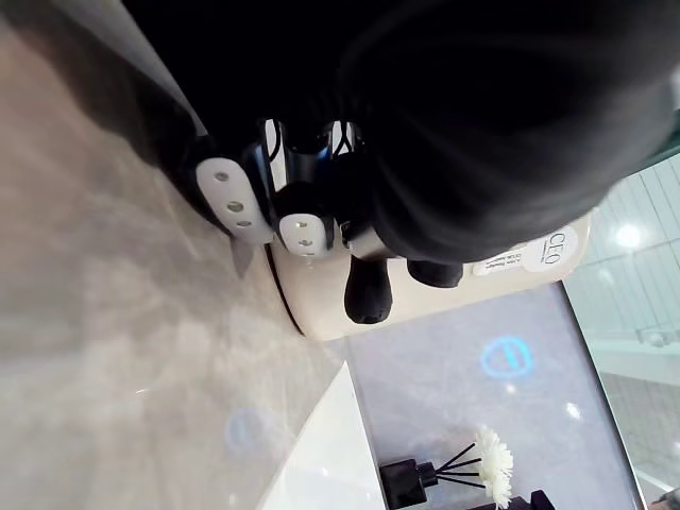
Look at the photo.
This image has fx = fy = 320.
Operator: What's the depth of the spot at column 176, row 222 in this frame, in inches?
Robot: Approximately 3.2 inches
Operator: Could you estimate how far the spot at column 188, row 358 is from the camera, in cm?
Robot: Approximately 7.8 centimetres
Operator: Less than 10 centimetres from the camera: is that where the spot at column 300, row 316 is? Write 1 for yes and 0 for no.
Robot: 0
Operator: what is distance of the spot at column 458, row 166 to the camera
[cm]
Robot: Approximately 5.5 centimetres
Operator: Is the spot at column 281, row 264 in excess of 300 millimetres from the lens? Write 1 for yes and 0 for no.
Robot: 0
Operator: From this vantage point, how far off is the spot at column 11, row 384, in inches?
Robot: Approximately 1.5 inches
